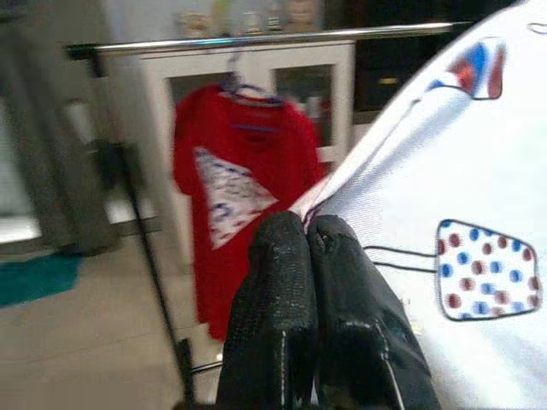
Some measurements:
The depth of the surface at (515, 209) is 0.133 m.
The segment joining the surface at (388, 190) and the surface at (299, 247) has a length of 0.054 m.
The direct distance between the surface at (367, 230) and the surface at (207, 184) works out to 0.680 m.
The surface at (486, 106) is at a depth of 0.126 m.
